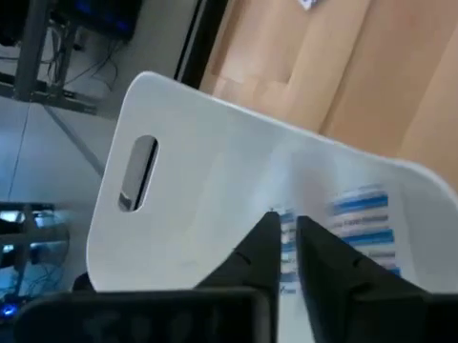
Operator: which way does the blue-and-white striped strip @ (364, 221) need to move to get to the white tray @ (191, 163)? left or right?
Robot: left
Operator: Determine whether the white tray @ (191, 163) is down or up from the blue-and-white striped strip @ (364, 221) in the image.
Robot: up
